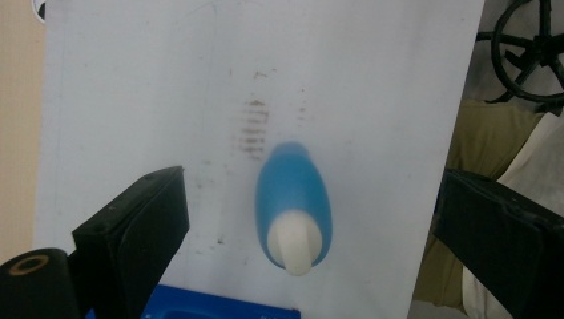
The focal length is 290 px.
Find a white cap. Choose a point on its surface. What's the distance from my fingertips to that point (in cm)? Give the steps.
Where the fingertips would meet: pixel (308, 176), depth ≈ 11.2 cm
White cap: pixel (294, 246), depth ≈ 16.4 cm
Ahead = object depth - fingertip depth = 16.4 - 11.2 = 5.2 cm
Right of the fingertips ≈ -0.3 cm
Down from the fingertips ≈ 4.3 cm
Total distance = √(ahead² + right² + down²) = √(5.2² + (-0.3)² + 4.3²) = 6.8 cm
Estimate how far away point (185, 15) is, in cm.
33.6
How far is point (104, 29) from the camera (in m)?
0.34
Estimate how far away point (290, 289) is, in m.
0.37
